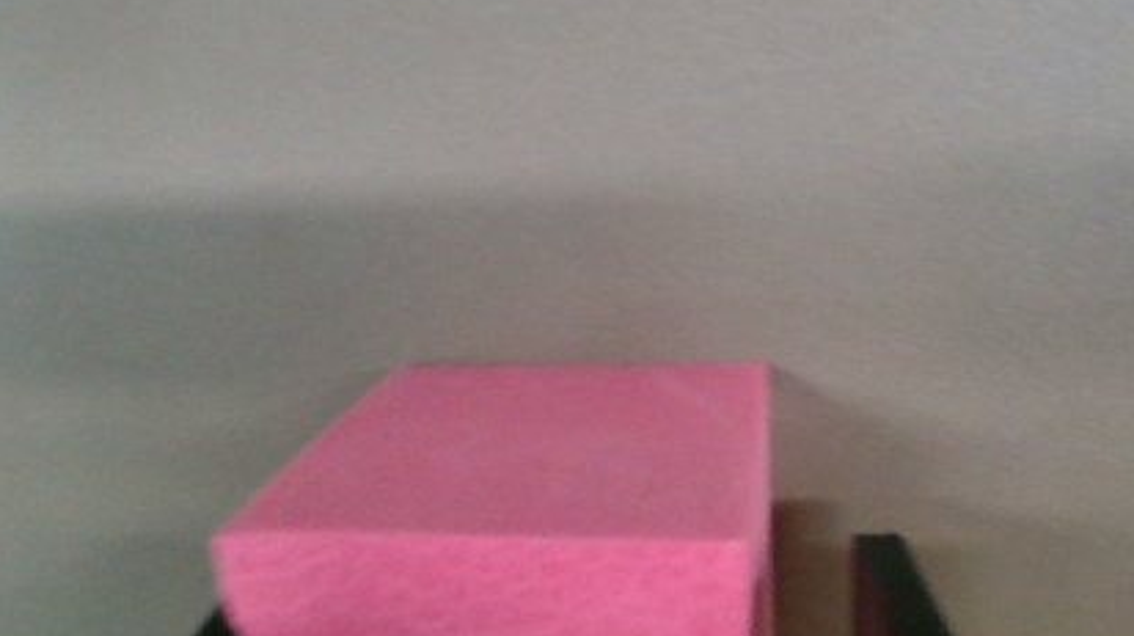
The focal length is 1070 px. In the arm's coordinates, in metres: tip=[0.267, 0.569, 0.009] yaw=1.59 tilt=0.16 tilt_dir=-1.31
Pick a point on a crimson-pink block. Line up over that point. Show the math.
Crimson-pink block: pixel (496, 590)
Where the gripper would land: (589, 568)
Gap right in the picture: about -0.001 m
Gap up in the picture: about 0.021 m (as if seen from straight overhead; perspective puts the point's pixel below the landing spot)
Picture right, in the arm's axes = (cos(yaw), sin(yaw)) = (cos(1.59), sin(1.59)) = (-0.019, 1.000)
Picture up, in the arm's axes = (-sin(yaw), cos(yaw)) = (-1.000, -0.019)
Move = gap right * picture right + gap up * picture up = -0.001 * (-0.019, 1.000) + 0.021 * (-1.000, -0.019) = (-0.021, -0.001) m
Target = tip + move = (0.267, 0.569) + (-0.021, -0.001) = (0.246, 0.568) m
Length of the move = sqrt((-0.021)^2 + (-0.001)^2) = 0.021 m
Lined up before moving (within 0.02 m)? 0.021 >= 0.02, so no
